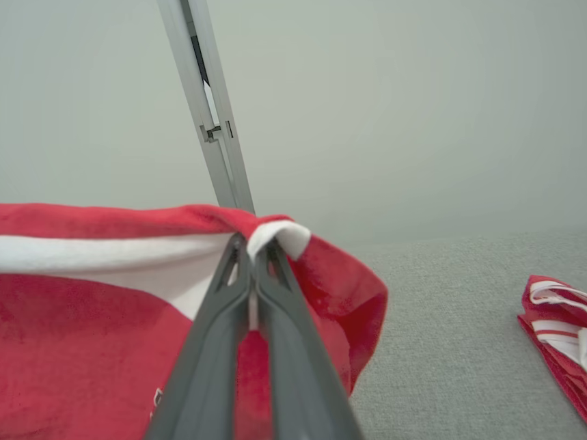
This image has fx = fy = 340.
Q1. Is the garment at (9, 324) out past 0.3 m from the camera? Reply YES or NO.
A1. NO

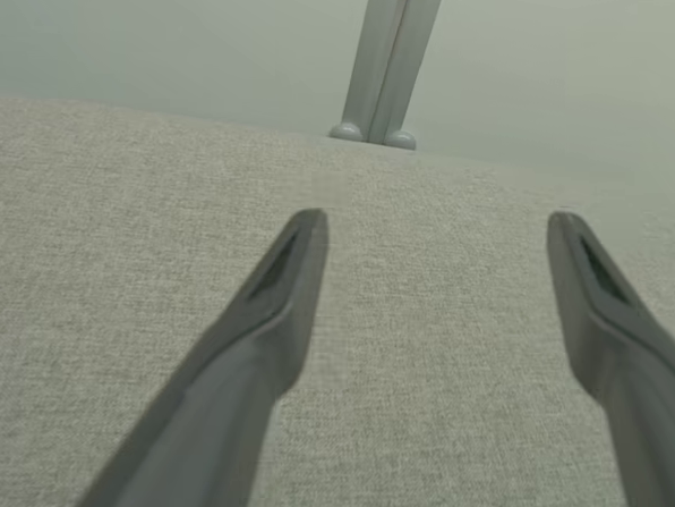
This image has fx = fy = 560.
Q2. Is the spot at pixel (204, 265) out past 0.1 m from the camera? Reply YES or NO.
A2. YES

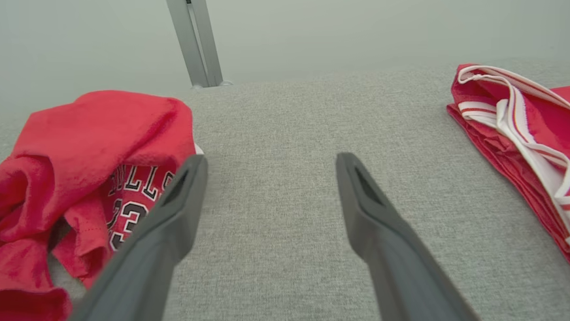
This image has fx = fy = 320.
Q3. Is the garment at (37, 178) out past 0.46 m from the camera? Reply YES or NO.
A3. NO

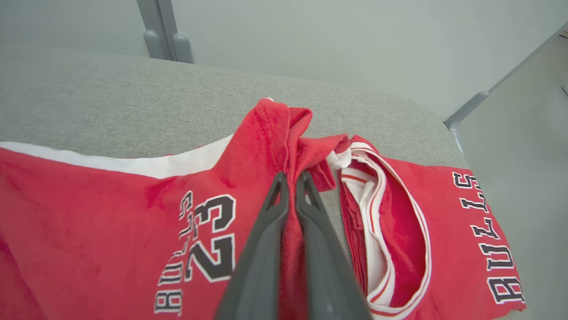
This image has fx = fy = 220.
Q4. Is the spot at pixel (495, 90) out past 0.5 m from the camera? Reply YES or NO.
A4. YES

